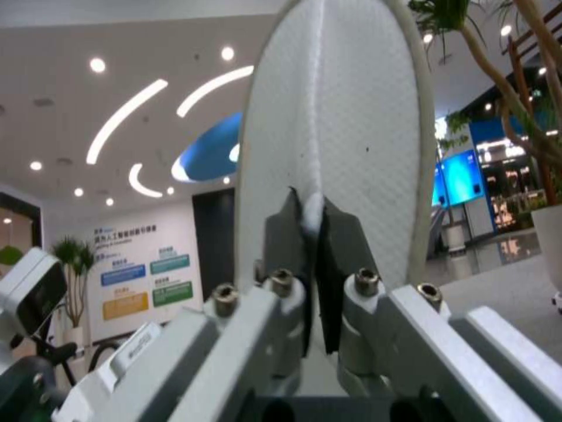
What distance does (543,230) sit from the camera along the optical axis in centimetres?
147.9
